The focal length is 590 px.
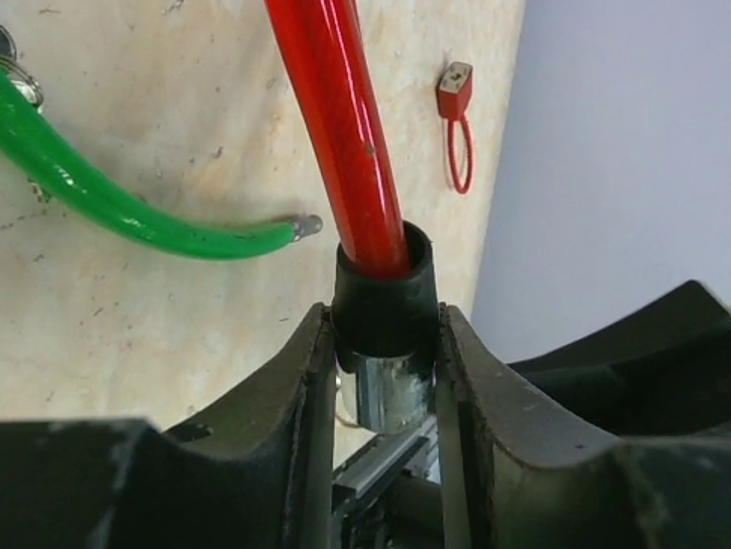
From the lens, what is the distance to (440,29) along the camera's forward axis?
42.2cm

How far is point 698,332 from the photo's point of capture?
210 mm

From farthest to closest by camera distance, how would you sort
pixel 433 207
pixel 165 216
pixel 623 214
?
pixel 623 214 > pixel 433 207 > pixel 165 216

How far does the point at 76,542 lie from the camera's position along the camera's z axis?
0.106 ft

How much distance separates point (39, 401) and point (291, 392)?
114 mm

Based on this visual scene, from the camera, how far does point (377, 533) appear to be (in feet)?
1.592

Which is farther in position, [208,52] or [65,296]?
[208,52]

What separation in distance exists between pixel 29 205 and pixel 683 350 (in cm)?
21.6

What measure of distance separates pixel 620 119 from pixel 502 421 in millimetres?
729

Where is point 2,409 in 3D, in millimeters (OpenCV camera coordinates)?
(-96, 36, 160)

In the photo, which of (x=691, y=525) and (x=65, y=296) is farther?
(x=65, y=296)

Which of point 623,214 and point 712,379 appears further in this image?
point 623,214

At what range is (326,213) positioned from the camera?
1.023 feet

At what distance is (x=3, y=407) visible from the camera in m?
0.160

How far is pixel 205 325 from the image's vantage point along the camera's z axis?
234 millimetres

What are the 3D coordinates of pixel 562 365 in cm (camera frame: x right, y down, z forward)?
(6.8, 3.1, 20.1)

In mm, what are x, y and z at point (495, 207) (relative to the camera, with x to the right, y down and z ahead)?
(169, -88, 760)

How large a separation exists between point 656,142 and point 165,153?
2.187ft

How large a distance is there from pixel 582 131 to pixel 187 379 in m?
0.641

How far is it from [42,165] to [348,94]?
0.088m

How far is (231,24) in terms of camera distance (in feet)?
0.690

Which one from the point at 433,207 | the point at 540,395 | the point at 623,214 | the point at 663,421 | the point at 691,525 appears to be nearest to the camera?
the point at 691,525

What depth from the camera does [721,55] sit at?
666 millimetres
